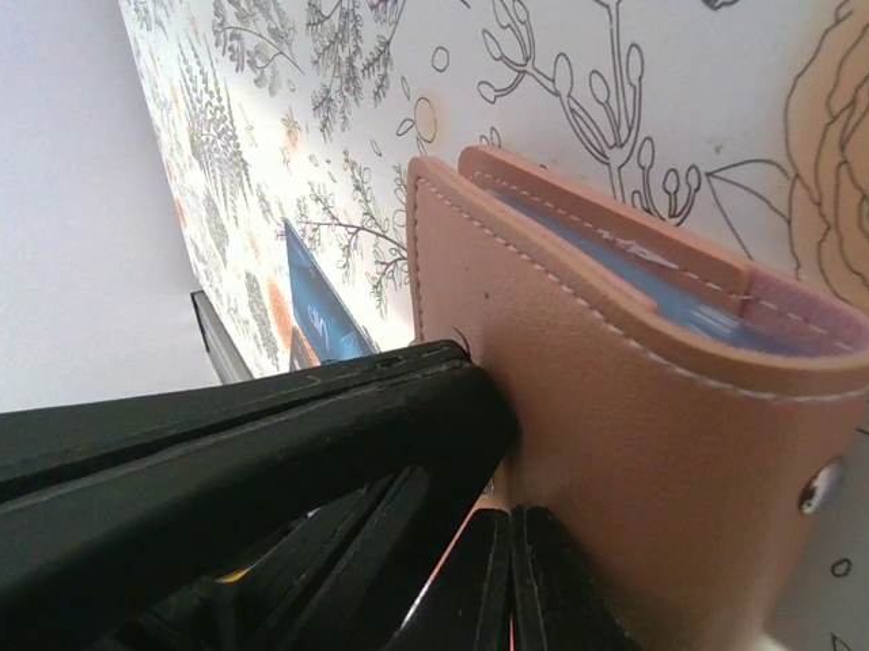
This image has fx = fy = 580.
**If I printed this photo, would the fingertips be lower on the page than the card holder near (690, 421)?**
yes

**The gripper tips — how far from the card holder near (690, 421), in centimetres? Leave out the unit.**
4.8

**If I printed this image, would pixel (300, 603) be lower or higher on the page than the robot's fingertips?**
lower

